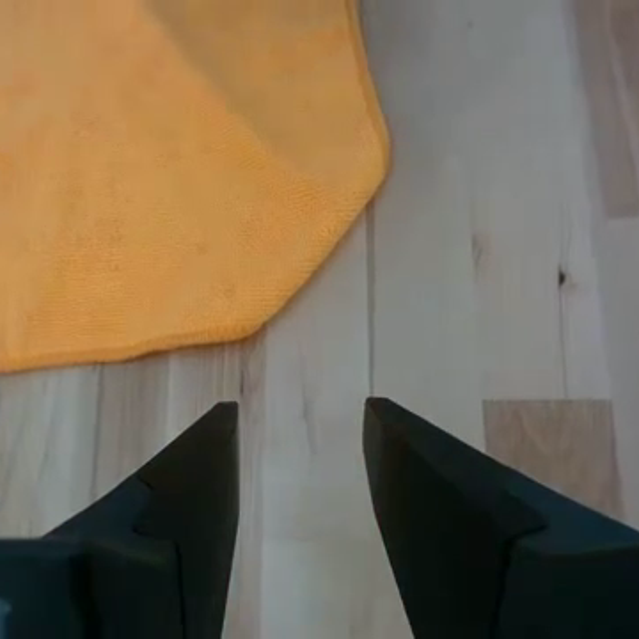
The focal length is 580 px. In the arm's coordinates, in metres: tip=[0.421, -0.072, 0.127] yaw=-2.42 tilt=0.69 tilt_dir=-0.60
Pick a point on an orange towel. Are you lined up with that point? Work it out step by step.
Orange towel: pixel (52, 180)
Going straight down, the gripper lands at: (338, 470)
Gap right in the image ~ -0.138 m
Gap up in the image ~ 0.148 m
Image right, in the arm's axes = (cos(yaw), sin(yaw)) = (cos(-2.42), sin(-2.42)) = (-0.751, -0.661)
Image up, in the arm's axes = (-sin(yaw), cos(yaw)) = (0.661, -0.751)
Move = gap right * image right + gap up * image up = -0.138 * (-0.751, -0.661) + 0.148 * (0.661, -0.751) = (0.201, -0.020) m
Goal = tip + move = (0.421, -0.072) + (0.201, -0.020) = (0.622, -0.092) m
Distance to move = sqrt(0.201**2 + (-0.020)**2) = 0.202 m
Lined up (within 0.02 m)? 0.202 >= 0.02, so no
